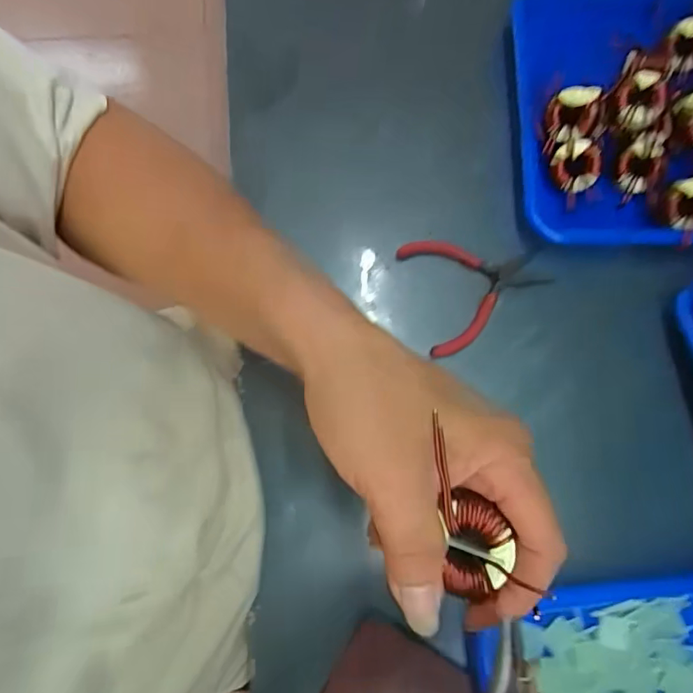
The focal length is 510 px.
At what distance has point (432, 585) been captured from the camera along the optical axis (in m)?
0.200

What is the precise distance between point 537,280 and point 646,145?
5.56 inches

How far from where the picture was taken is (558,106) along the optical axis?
41.0 centimetres

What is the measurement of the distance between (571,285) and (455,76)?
271 mm

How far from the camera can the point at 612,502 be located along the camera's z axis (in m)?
0.398

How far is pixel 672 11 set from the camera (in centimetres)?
43.7

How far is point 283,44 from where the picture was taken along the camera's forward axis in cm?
55.1

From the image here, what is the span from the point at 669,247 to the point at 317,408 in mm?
340

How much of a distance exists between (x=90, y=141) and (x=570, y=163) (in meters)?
0.350

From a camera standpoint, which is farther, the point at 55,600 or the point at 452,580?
the point at 55,600

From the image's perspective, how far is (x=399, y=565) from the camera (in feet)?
0.650

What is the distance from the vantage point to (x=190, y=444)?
324 mm

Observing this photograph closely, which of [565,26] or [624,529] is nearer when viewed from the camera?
[624,529]

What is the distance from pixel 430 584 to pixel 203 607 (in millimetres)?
186

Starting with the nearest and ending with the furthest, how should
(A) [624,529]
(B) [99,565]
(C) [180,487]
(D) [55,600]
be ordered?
(D) [55,600] < (B) [99,565] < (C) [180,487] < (A) [624,529]

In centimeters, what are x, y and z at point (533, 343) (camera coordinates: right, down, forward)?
(15.4, -0.2, 42.0)

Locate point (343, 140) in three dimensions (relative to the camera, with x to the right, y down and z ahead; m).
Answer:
(-0.004, -0.235, 0.585)

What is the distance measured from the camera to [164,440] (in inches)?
12.20

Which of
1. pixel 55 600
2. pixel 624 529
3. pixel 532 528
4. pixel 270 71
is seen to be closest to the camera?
pixel 532 528

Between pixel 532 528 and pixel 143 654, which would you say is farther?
pixel 143 654

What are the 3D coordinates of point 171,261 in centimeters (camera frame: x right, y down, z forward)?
(-9.7, -4.7, 28.3)

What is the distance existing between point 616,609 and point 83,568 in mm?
336

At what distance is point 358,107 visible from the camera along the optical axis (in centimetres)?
57.0
